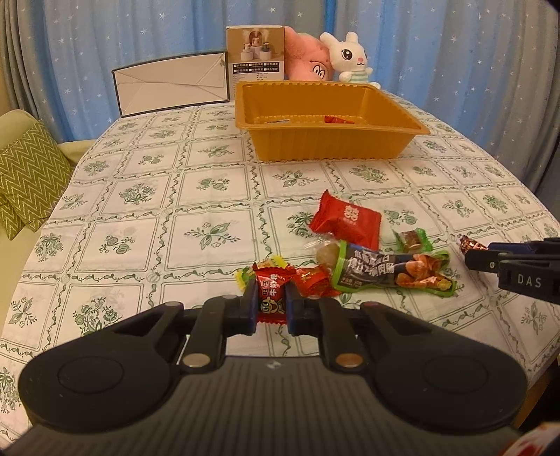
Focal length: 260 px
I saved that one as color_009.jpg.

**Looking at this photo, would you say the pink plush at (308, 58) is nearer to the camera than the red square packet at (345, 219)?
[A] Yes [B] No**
B

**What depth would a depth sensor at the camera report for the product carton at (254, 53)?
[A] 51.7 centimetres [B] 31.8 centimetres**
A

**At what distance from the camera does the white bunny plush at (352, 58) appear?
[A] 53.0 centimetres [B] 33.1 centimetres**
A

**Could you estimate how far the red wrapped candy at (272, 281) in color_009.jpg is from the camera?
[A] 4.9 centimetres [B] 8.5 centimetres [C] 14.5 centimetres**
C

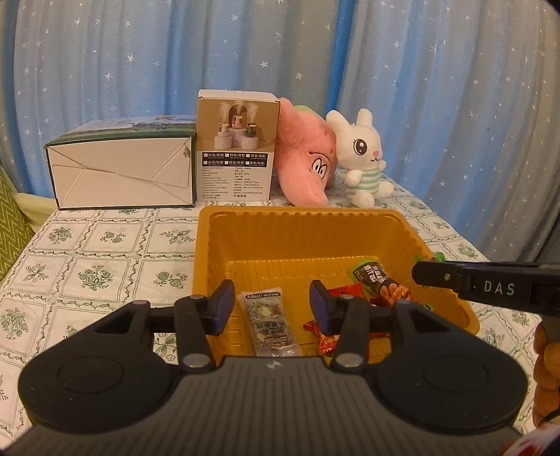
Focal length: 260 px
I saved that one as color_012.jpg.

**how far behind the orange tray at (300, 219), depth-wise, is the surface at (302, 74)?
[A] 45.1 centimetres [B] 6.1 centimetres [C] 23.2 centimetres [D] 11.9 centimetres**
C

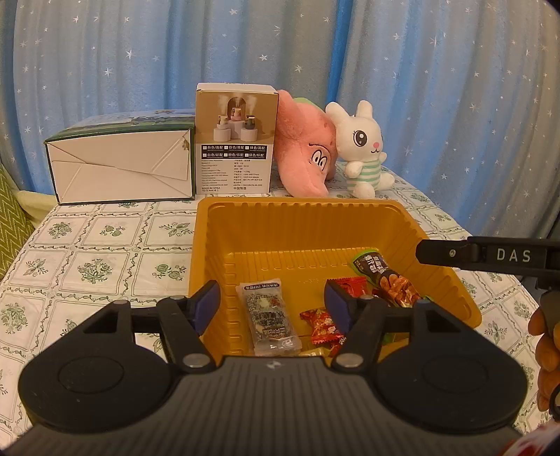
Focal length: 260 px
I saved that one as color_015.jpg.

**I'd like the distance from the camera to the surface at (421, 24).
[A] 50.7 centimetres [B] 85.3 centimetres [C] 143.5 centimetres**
A

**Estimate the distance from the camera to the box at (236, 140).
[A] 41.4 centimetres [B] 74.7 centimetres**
A

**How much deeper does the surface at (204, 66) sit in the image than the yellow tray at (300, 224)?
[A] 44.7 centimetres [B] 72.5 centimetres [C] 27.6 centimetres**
C

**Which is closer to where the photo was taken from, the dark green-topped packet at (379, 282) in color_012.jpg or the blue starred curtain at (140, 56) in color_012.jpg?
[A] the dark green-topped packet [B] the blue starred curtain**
A

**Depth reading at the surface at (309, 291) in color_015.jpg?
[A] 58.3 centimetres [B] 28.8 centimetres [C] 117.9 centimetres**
B

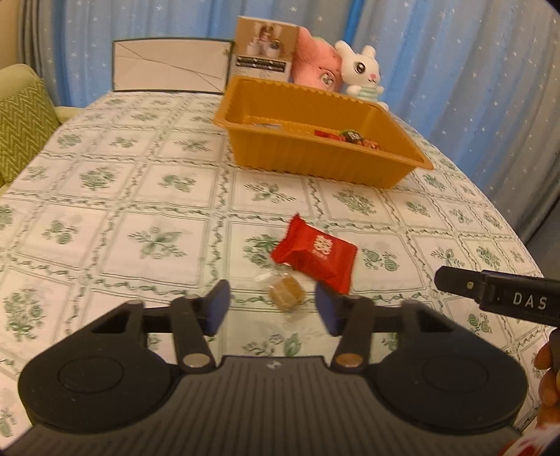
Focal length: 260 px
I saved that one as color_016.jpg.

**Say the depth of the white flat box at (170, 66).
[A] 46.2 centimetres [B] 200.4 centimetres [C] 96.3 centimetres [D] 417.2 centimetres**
A

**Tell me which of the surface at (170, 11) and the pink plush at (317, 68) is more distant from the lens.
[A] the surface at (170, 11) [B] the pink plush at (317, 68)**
A

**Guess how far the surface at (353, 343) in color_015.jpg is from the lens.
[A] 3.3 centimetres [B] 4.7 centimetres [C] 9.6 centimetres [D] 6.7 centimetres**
D

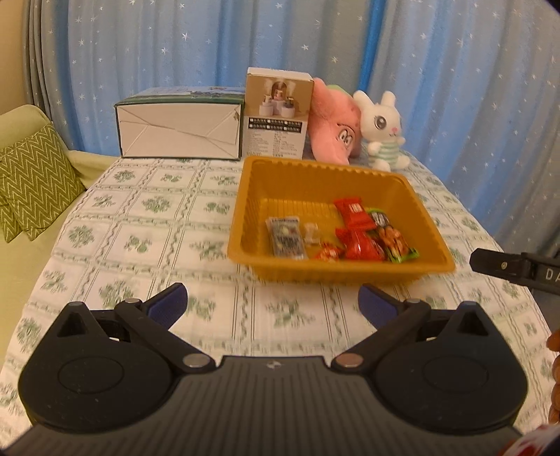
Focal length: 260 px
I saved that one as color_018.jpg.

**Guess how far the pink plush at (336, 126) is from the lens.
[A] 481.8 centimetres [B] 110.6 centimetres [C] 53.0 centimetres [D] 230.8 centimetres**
C

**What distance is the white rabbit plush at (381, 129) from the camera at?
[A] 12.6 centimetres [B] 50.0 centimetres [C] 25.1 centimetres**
B

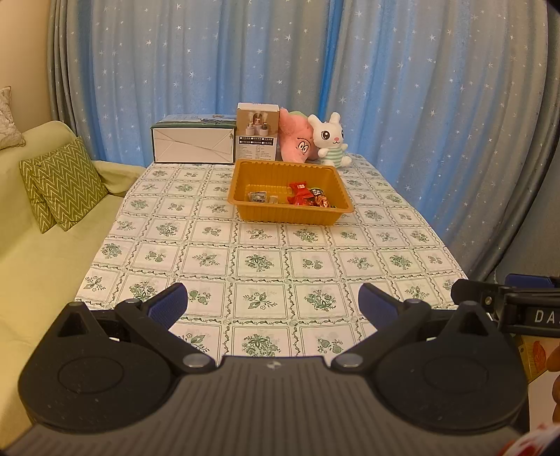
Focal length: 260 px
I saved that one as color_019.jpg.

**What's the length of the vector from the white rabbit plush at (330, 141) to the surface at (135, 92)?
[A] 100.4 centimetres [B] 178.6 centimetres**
A

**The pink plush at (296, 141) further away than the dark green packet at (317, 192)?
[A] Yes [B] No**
A

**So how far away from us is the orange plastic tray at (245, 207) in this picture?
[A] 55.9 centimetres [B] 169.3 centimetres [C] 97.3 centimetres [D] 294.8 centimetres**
A

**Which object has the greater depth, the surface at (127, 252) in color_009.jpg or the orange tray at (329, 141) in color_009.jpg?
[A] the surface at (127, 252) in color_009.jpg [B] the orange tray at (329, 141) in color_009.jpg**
B

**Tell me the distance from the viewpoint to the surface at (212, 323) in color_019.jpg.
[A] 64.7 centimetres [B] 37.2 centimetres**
B

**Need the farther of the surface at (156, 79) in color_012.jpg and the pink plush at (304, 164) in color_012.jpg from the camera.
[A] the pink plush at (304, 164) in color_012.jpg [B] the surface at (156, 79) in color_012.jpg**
B

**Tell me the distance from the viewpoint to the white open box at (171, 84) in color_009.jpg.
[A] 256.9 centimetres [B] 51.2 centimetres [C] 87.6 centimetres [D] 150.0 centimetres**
B

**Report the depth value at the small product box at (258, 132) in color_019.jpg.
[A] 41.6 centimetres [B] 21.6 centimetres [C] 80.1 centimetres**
C

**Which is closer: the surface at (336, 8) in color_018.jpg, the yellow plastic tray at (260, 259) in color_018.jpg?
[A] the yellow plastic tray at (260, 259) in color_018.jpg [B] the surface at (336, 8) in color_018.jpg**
A

